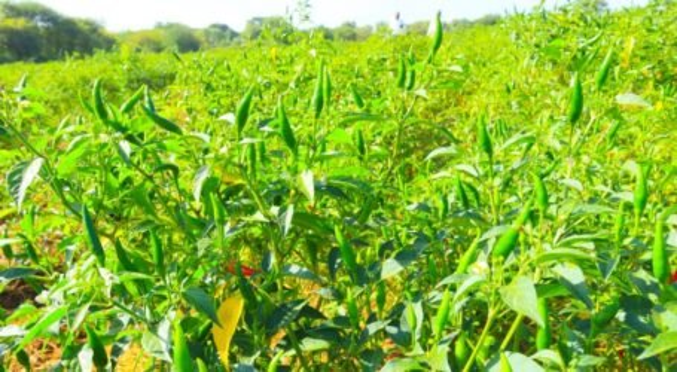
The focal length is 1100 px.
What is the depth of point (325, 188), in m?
1.229
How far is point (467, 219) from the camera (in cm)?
122.3
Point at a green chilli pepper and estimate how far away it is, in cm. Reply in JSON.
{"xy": [659, 253], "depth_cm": 101.2}
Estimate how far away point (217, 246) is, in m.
1.163
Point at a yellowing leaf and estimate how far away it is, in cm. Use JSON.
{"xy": [228, 325], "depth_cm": 114.5}
